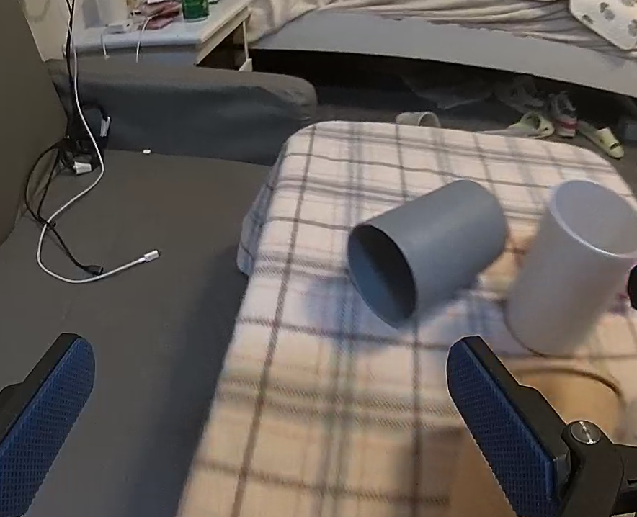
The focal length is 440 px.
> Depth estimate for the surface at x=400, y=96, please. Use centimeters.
165.0 cm
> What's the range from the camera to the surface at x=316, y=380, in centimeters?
26.5 cm
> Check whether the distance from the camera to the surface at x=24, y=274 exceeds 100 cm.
no
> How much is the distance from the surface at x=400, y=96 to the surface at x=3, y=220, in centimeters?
146.7 cm
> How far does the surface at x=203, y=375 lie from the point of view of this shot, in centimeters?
48.3 cm
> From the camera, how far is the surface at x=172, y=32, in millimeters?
882 mm
